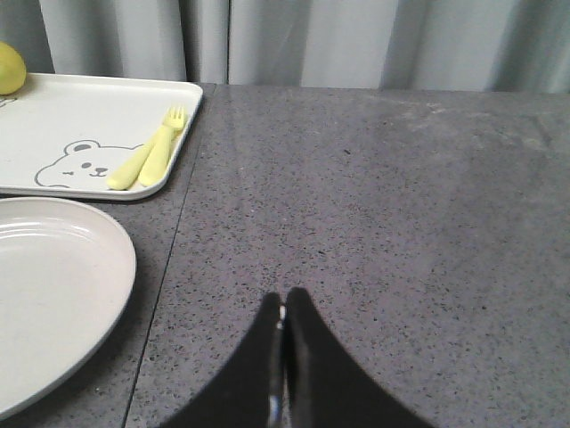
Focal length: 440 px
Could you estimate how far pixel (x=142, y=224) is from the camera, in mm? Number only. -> 387
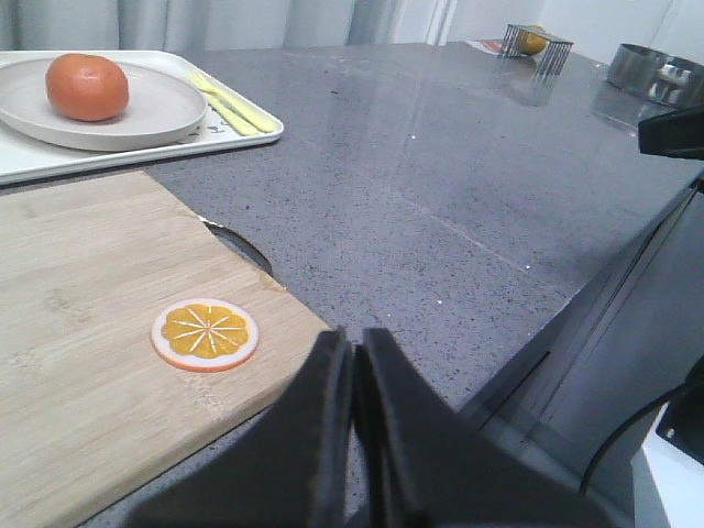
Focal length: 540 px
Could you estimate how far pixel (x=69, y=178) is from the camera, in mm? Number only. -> 445
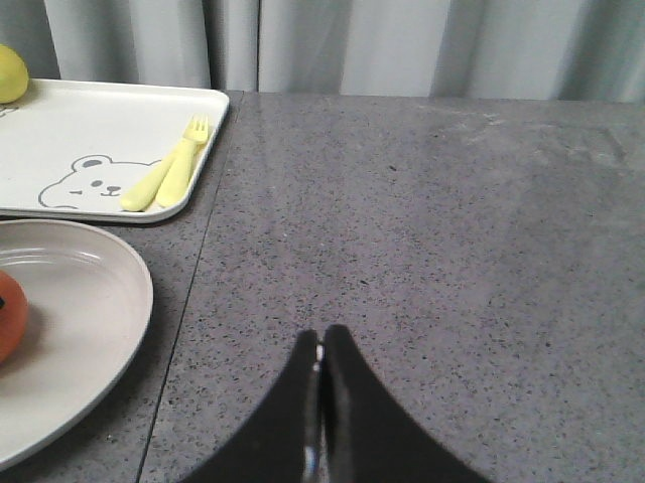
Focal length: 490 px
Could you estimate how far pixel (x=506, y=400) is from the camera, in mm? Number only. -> 291
